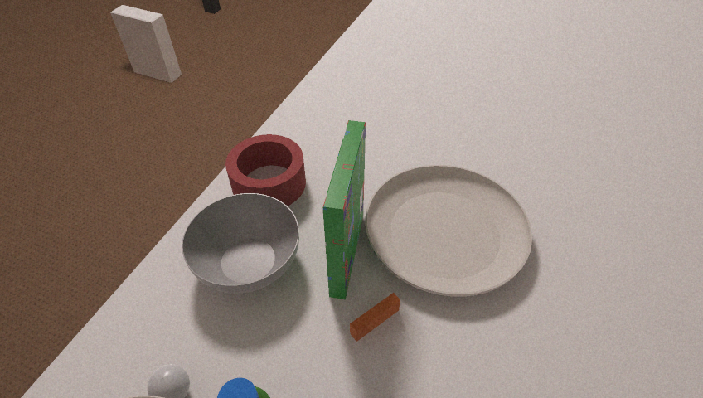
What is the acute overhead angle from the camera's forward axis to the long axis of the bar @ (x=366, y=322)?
approximately 52°

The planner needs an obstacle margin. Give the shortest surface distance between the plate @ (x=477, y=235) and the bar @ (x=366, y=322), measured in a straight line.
approximately 2.3 centimetres

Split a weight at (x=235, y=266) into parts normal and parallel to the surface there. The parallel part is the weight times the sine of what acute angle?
approximately 0°

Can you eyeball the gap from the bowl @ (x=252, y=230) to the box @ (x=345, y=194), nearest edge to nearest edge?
approximately 4.3 centimetres

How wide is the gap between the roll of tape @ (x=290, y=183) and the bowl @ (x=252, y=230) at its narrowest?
approximately 1.5 centimetres

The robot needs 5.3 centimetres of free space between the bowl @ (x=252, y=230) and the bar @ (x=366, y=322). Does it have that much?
yes

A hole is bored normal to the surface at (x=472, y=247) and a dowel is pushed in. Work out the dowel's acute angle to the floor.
approximately 90°

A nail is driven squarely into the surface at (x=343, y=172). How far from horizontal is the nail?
approximately 90°

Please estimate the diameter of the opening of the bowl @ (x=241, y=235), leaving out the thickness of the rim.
approximately 13.4 centimetres

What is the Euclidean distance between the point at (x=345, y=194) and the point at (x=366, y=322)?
approximately 15.3 centimetres

